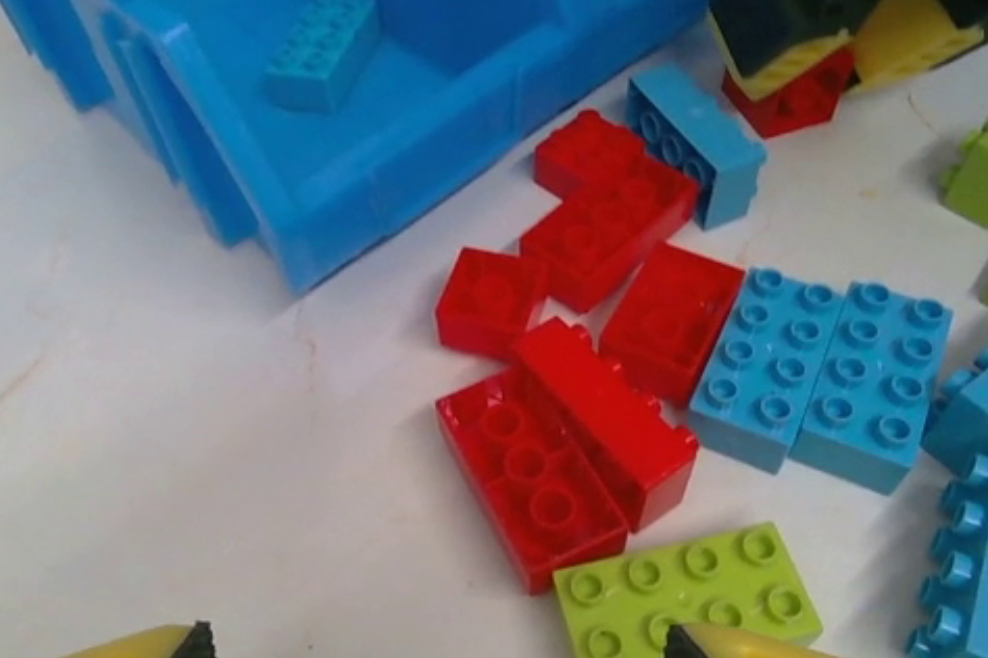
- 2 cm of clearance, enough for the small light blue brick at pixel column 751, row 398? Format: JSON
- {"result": false}
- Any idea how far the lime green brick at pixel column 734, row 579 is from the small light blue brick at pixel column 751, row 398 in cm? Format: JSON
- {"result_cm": 5.9}
